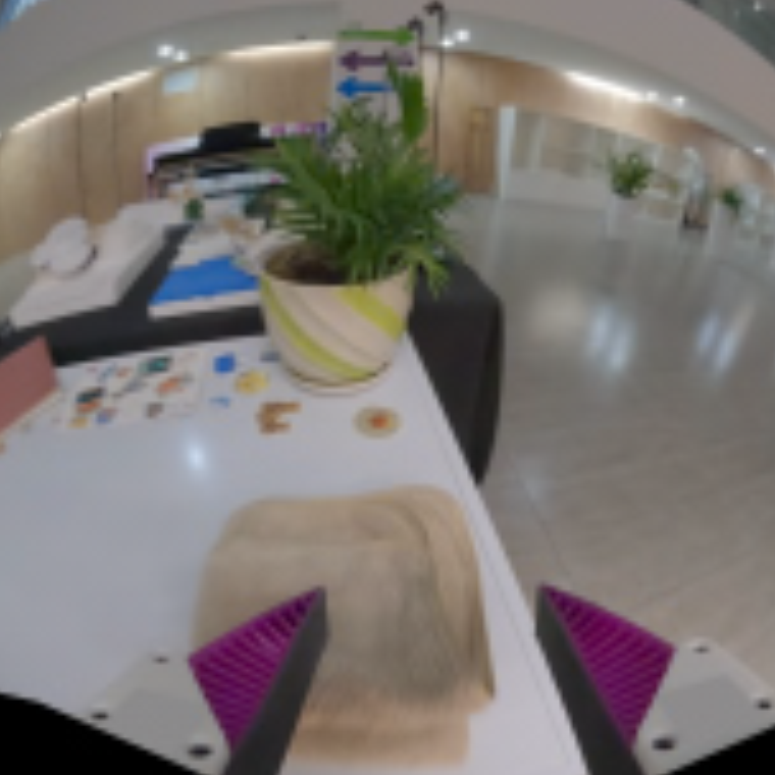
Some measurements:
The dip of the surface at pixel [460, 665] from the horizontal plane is 7°.
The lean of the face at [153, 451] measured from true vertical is 90°.
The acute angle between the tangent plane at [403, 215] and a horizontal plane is 80°.
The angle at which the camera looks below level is 36°.
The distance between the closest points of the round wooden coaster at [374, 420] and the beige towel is 0.10 meters.
